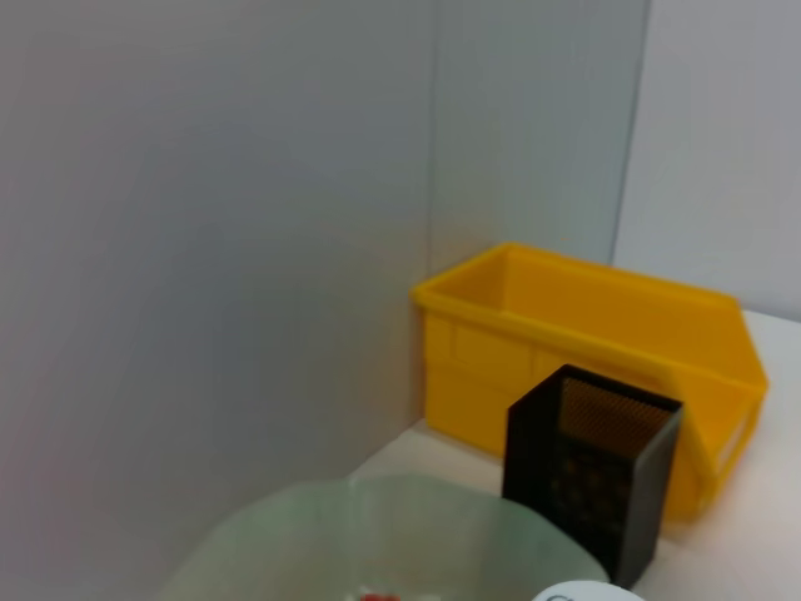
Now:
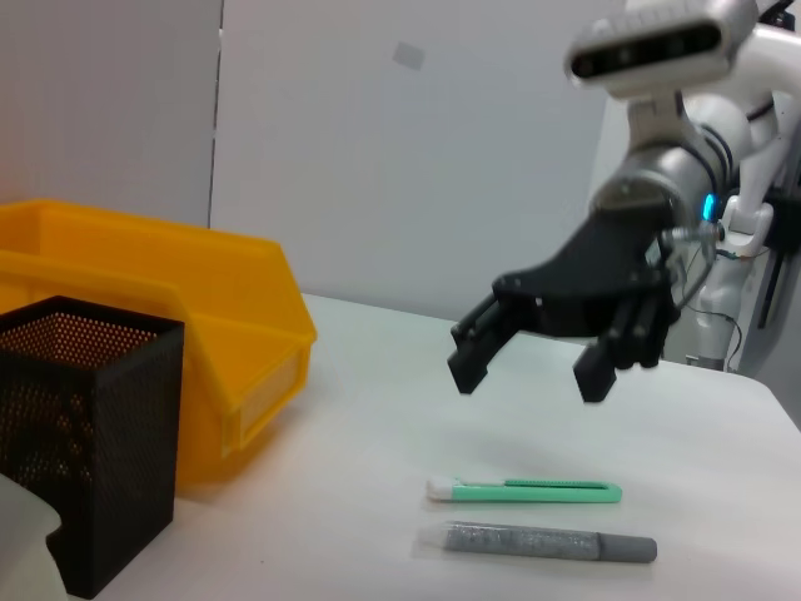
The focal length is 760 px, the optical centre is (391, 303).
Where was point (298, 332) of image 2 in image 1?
[751, 382]
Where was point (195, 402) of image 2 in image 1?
[679, 461]
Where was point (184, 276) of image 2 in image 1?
[635, 318]
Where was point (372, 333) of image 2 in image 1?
[795, 355]
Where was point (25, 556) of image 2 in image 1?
out of view
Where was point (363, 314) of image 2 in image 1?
[780, 330]
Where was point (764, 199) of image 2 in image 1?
out of view
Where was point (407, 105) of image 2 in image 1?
out of view
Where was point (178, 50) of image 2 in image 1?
[607, 80]
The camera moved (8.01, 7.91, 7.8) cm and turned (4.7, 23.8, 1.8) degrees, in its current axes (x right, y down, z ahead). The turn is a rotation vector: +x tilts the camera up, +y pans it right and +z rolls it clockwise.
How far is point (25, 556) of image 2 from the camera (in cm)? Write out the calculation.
Same point in image 1: out of view, so can't triangulate
Estimated depth ≈ 27.5 cm
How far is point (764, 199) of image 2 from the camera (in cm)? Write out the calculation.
Same point in image 1: out of view, so can't triangulate
Estimated depth ≈ 184.7 cm
